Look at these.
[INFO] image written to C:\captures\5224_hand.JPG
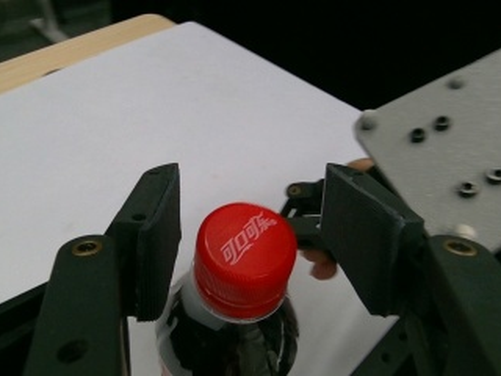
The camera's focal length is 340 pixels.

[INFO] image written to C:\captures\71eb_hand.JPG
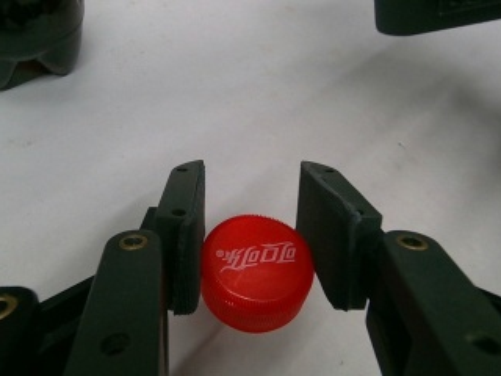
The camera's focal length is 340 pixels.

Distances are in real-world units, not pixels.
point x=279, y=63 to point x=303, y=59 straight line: 0.017 m.
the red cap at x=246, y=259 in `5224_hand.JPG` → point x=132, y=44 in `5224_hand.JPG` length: 0.513 m.
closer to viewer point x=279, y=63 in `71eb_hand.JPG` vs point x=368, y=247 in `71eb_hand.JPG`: Point x=368, y=247 in `71eb_hand.JPG`.
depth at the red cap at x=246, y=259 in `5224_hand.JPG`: 0.092 m.
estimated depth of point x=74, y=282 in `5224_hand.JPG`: 0.060 m.
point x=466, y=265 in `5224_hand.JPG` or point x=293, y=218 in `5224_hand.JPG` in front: Point x=466, y=265 in `5224_hand.JPG`.
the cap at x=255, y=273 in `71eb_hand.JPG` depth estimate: 0.085 m.
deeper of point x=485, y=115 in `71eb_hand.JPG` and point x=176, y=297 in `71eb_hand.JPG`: Point x=485, y=115 in `71eb_hand.JPG`.
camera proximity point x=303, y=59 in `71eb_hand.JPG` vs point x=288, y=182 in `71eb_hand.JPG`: Point x=288, y=182 in `71eb_hand.JPG`.
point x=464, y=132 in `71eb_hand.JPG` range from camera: 0.202 m.
